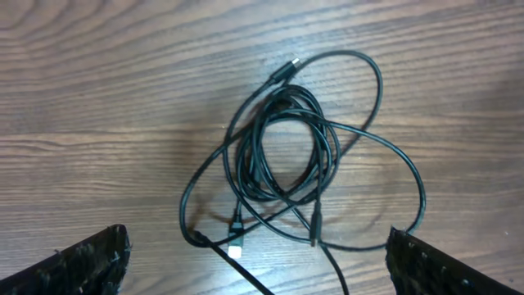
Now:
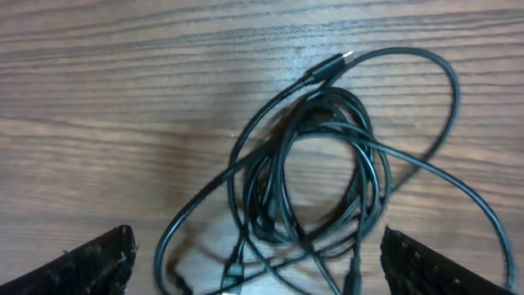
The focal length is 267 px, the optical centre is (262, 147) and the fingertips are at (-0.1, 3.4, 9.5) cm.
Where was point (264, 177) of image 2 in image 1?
[249, 154]
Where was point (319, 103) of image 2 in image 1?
[281, 97]
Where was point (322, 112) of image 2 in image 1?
[283, 103]
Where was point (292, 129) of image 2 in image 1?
[262, 117]
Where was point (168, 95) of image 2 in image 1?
[175, 104]
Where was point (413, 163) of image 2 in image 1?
[356, 132]
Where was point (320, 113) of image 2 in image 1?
[282, 104]
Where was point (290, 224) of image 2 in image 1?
[271, 185]
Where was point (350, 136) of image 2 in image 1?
[306, 118]
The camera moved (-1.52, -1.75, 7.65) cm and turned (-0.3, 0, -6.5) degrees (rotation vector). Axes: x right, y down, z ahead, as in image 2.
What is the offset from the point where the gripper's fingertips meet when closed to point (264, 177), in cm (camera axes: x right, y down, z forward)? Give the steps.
Same point in image 1: (249, 154)
Lens distortion: small
With the camera's turn undone = (249, 154) rotated by (0.3, 0, 6.5) degrees = (248, 151)
Parallax in y = 151 − 177 = -26 px
Pixels from centre = 151 − 147 = 4 px
Depth = (focal length × move down − pixels from centre × move ahead) ÷ parallax = (267 × (-1.75) − 4 × 7.65) ÷ (-26) = (-467.25 − 30.6) ÷ (-26) = -497.85 ÷ (-26) = 19.1 cm
Right of the camera = (x − centre x) × depth ÷ focal length = (264 − 262) × 19.1 ÷ 267 = 0.1 cm
Down from the camera = (y − centre y) × depth ÷ focal length = (177 − 147) × 19.1 ÷ 267 = 2.1 cm
Offset = (right, down, depth) − fingertips = (0.1, 2.1, 19.1) − (-0.1, 3.4, 9.5) = (0.2, -1.3, 9.6) cm
Between the fingers? no
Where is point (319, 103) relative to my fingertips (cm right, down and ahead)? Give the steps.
Same point in image 1: (281, 97)
Lens distortion: small
With the camera's turn undone = (281, 97) rotated by (0.3, 0, 6.5) degrees = (287, 98)
Parallax in x = 287 − 319 = -32 px
Pixels from centre = 287 − 262 = 25 px
Depth = (focal length × move right − pixels from centre × move ahead) ÷ parallax = (267 × (-1.52) − 25 × 7.65) ÷ (-32) = (-405.84 − 191.25) ÷ (-32) = -597.09 ÷ (-32) = 18.7 cm
Right of the camera = (x − centre x) × depth ÷ focal length = (319 − 262) × 18.7 ÷ 267 = 4.0 cm
Down from the camera = (y − centre y) × depth ÷ focal length = (103 − 147) × 18.7 ÷ 267 = -3.1 cm
Offset = (right, down, depth) − fingertips = (4.0, -3.1, 18.7) − (-0.1, 3.4, 9.5) = (4.1, -6.5, 9.2) cm
Between the fingers? no
